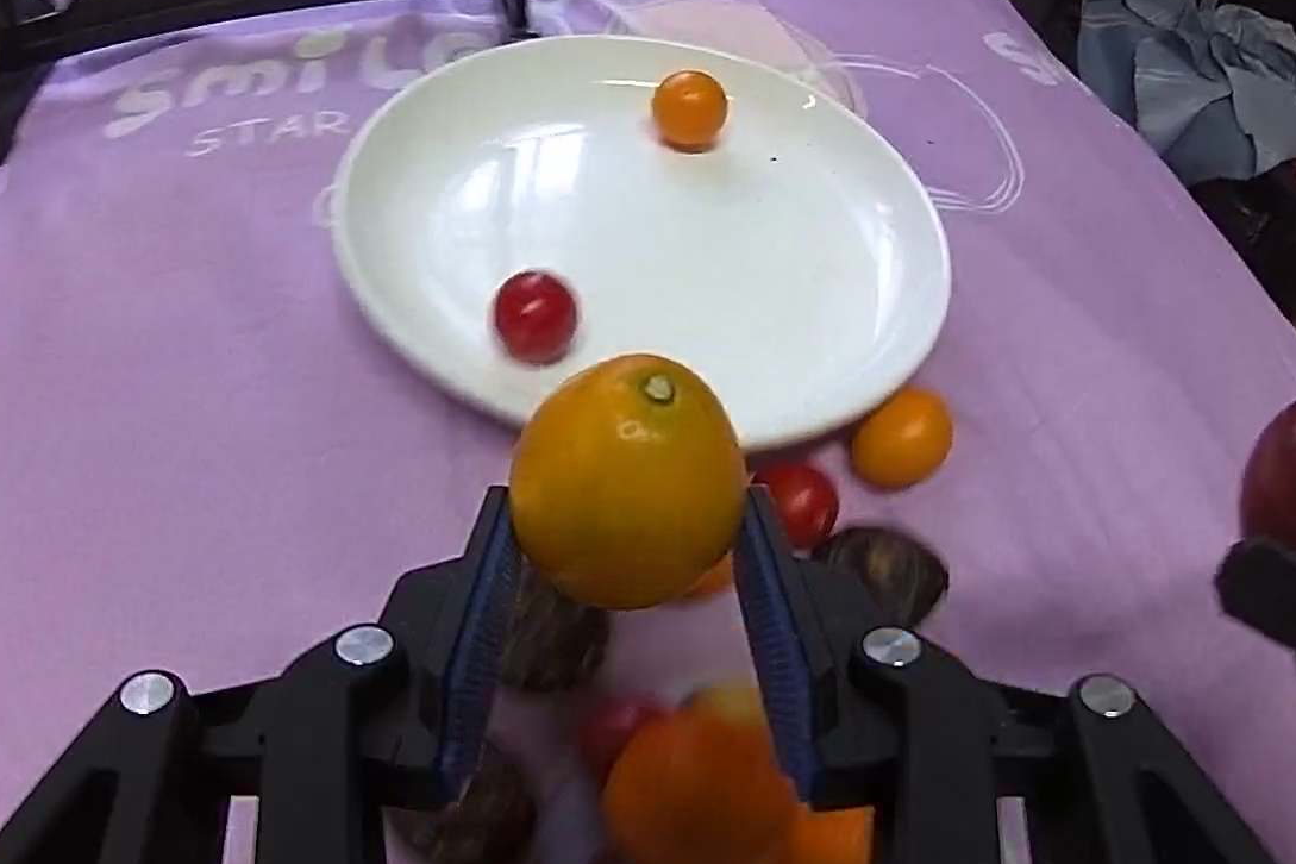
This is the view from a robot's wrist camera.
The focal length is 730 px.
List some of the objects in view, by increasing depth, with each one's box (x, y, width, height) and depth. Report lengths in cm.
- red cherry tomato: [576, 695, 93, 89]; 16.9 cm
- red cherry tomato: [753, 461, 86, 89]; 22.0 cm
- red cherry tomato: [492, 271, 85, 94]; 24.6 cm
- white plate: [332, 36, 619, 414]; 31.6 cm

